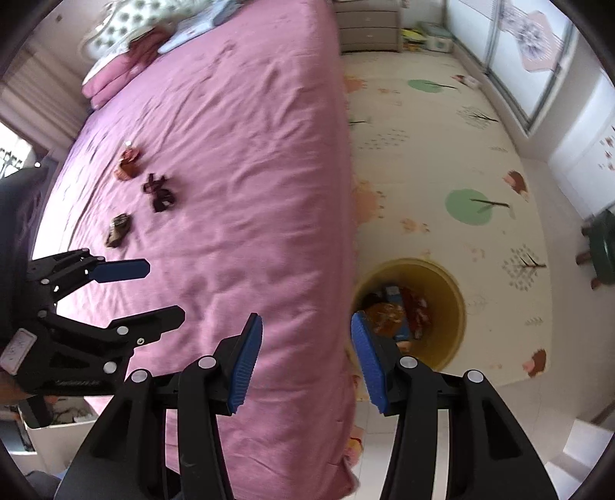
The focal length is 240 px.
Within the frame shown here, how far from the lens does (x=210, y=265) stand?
0.983 ft

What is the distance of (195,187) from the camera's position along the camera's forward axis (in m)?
0.348

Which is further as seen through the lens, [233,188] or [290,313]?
[233,188]

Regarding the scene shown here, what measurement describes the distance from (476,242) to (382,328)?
1.533 ft

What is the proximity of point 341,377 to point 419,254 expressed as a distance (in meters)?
0.552

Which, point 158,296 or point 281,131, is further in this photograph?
point 281,131

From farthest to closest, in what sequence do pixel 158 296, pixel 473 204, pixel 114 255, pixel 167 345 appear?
1. pixel 473 204
2. pixel 114 255
3. pixel 158 296
4. pixel 167 345

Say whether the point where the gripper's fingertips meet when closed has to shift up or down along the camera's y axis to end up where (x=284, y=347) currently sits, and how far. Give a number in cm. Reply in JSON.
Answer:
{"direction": "down", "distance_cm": 6.4}

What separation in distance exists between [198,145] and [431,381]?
1.553 feet

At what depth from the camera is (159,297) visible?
30.6 centimetres

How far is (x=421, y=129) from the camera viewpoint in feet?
2.718

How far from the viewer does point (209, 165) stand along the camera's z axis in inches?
13.92

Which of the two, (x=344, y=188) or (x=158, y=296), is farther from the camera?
(x=344, y=188)

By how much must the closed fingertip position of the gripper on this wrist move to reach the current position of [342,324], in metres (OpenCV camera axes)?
(0.048, 0.052, 0.176)

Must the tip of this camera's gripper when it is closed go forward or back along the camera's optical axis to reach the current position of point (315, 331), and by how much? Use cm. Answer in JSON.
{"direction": "forward", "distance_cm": 13.1}

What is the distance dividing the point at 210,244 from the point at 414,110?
1081 mm

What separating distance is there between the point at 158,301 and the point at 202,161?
9.69 inches

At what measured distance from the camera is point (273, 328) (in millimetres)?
261

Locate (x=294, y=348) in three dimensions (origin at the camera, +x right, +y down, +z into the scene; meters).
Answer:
(-0.013, 0.100, 0.250)

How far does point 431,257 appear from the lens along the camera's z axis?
2.327ft

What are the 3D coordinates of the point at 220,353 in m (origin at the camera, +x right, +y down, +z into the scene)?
(-0.034, 0.038, 0.085)

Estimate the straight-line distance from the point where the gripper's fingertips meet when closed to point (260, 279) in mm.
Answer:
162

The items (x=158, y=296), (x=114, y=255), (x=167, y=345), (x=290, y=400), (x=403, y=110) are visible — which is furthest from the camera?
(x=403, y=110)

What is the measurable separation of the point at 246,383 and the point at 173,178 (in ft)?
1.367

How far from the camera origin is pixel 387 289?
0.673m

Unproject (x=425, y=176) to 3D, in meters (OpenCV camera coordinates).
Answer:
(0.452, -0.312, 0.778)

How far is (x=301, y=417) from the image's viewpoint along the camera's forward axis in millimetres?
227
